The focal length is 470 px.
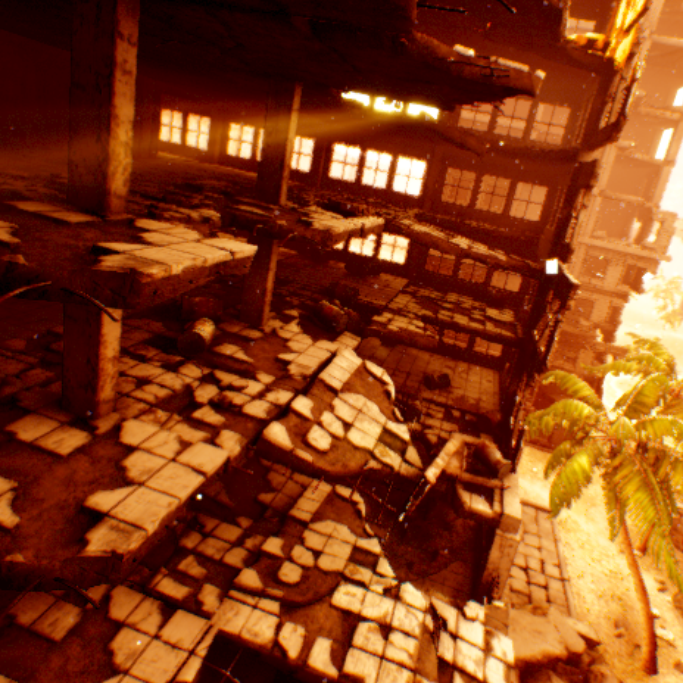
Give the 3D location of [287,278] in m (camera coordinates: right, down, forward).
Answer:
(-1.81, -2.26, 16.61)

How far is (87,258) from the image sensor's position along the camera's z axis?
4.64m

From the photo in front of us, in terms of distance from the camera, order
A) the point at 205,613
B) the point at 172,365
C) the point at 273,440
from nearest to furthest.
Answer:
1. the point at 273,440
2. the point at 205,613
3. the point at 172,365

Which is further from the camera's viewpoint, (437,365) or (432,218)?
(437,365)

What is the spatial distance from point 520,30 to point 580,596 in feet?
77.2

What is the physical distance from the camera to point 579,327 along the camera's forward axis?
102ft

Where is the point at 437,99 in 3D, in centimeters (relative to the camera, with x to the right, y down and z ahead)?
(173, -432, 788)

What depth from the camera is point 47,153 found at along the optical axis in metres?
12.1

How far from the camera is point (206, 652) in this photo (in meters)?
8.04

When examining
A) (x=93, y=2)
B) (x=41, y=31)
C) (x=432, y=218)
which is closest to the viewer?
(x=93, y=2)

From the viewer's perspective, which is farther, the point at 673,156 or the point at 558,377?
the point at 673,156

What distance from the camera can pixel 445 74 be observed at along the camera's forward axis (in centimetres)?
600

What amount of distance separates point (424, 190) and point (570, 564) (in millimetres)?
19839

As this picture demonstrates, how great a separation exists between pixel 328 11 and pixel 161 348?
24.3 feet

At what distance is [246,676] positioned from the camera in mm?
9517

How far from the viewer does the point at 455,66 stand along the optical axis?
5.95m

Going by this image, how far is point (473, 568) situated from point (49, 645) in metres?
10.4

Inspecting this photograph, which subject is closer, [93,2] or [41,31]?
[93,2]

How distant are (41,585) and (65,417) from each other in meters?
2.66

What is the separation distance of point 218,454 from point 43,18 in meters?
8.34

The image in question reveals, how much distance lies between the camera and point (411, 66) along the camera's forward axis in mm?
6032

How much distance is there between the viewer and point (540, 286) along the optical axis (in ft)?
46.3

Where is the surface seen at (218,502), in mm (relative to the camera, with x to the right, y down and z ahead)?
(-2673, 3529, 11209)
